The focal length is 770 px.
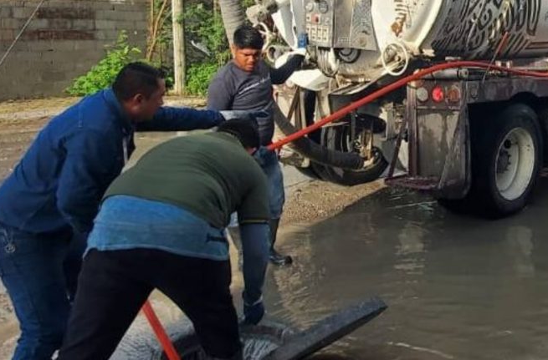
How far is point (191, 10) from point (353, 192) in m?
8.14

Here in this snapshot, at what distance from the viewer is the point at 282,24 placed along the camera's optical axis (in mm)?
6764

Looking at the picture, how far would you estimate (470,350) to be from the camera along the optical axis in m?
4.36

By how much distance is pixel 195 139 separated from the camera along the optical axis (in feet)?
10.5

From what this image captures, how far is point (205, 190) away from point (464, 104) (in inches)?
137

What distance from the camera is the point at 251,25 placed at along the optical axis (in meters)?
6.53

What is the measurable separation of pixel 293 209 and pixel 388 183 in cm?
138

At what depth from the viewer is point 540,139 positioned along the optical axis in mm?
7060

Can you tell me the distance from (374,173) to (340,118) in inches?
28.9

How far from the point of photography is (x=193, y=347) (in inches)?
178

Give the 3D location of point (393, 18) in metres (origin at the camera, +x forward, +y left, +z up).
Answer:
(6.06, -0.95, 1.28)

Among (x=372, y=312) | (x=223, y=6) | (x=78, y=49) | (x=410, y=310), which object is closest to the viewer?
(x=372, y=312)

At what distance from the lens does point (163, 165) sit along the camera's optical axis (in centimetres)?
306

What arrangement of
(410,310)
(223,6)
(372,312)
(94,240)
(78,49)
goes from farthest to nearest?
(78,49) → (223,6) → (410,310) → (372,312) → (94,240)

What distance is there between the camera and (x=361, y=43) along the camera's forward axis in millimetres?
6185

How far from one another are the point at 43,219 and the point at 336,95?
3.69m

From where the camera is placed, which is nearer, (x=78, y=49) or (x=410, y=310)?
(x=410, y=310)

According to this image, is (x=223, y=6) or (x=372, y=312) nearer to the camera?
(x=372, y=312)

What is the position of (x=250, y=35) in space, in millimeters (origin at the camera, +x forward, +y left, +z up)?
(5076, 154, 951)

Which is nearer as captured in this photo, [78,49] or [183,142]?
[183,142]

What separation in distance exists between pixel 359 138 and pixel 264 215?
11.9ft

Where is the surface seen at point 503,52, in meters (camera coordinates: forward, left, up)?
(6.89, -2.07, 1.16)

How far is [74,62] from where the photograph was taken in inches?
584
